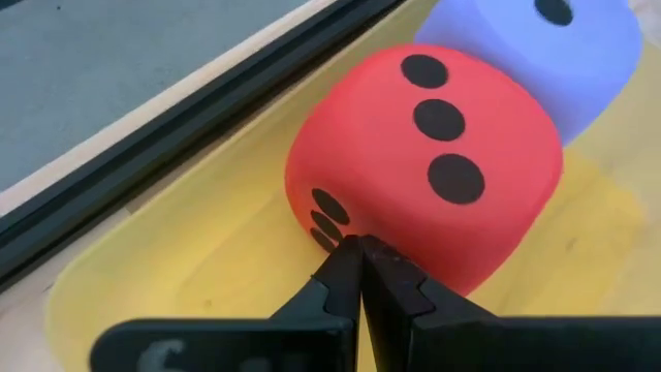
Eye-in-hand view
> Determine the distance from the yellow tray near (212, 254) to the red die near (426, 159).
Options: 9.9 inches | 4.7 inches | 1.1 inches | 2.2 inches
4.7 inches
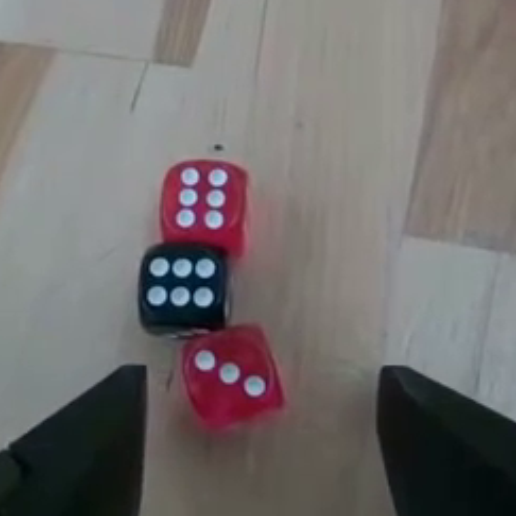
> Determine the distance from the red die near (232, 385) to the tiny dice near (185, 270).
0.8 inches
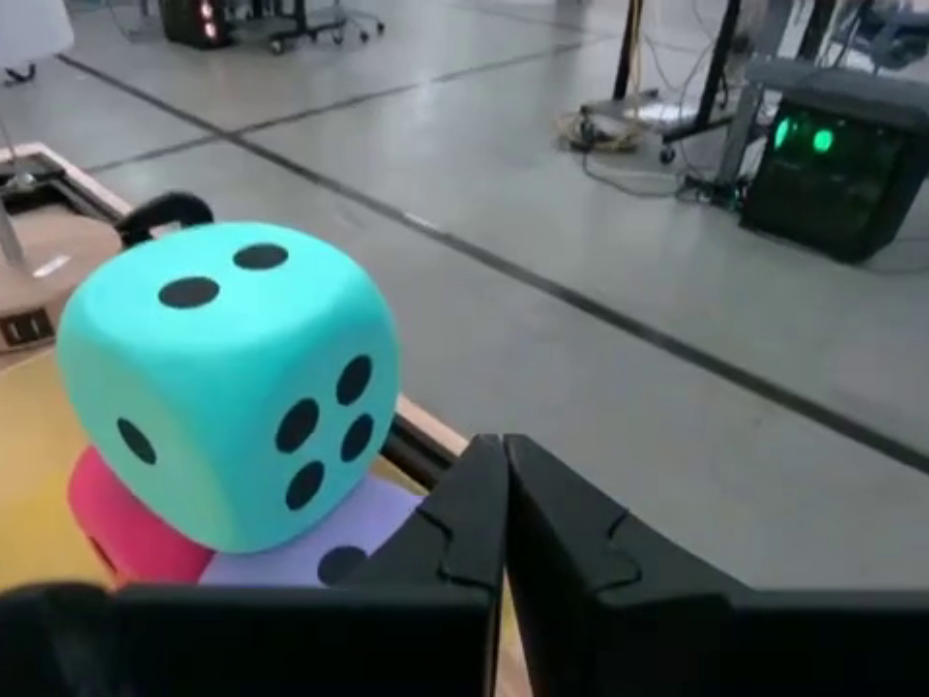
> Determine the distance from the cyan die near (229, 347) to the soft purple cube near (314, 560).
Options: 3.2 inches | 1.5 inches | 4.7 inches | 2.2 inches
3.2 inches
